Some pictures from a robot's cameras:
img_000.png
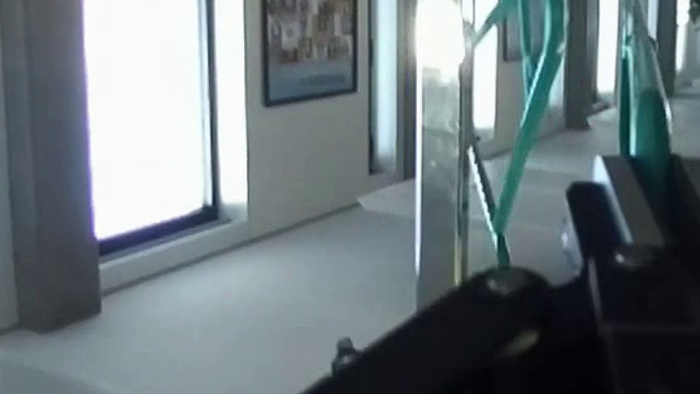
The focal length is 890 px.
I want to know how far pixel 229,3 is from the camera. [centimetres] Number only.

491

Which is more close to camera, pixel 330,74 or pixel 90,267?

pixel 90,267

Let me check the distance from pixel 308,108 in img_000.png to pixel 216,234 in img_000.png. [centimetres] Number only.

94

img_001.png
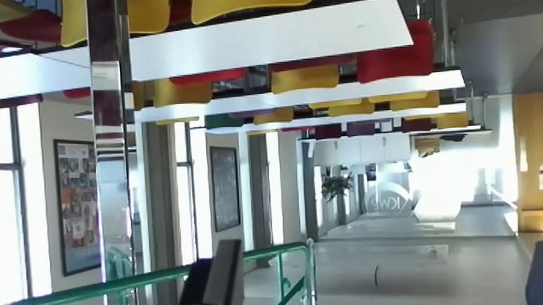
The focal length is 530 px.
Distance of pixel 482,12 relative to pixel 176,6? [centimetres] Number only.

328

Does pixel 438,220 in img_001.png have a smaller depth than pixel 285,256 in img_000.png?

no

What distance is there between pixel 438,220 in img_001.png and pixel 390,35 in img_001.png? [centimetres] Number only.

536

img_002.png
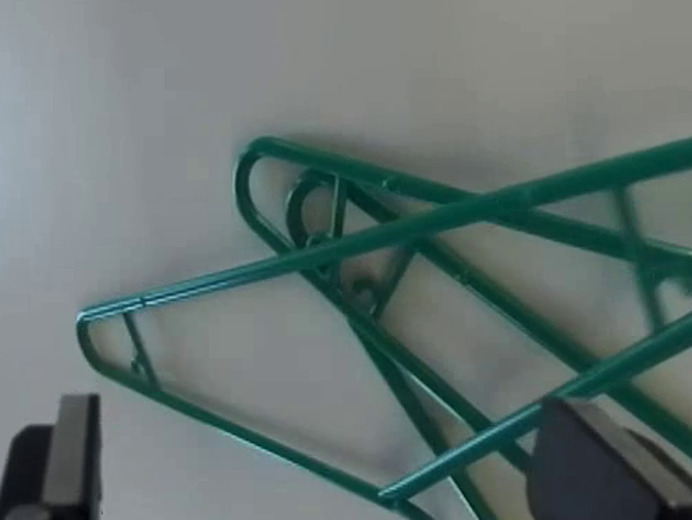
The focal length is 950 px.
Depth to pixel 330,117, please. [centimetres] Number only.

42

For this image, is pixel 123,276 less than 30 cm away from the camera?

no

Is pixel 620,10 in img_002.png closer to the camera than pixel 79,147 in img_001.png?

yes

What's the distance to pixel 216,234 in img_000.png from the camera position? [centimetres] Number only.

505

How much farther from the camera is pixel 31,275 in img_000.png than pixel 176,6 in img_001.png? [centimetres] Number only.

194

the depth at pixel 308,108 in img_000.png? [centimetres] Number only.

542

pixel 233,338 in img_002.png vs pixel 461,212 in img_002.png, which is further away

pixel 233,338 in img_002.png

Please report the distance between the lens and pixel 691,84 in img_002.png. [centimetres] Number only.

34

